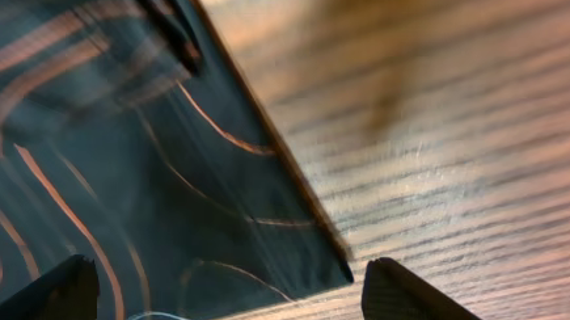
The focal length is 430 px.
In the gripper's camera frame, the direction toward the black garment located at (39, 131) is up.
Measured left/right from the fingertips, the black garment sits 57 mm to the left.
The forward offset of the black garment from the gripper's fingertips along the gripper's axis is 43 mm.
